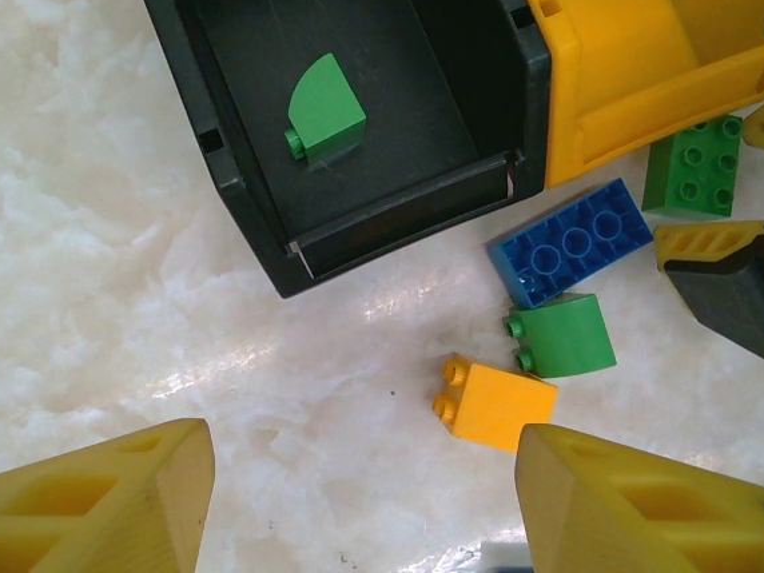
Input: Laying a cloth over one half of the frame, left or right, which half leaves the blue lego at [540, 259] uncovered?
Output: left
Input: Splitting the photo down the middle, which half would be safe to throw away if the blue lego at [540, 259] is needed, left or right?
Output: left
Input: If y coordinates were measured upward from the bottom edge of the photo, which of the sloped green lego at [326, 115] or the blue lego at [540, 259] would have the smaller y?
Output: the blue lego
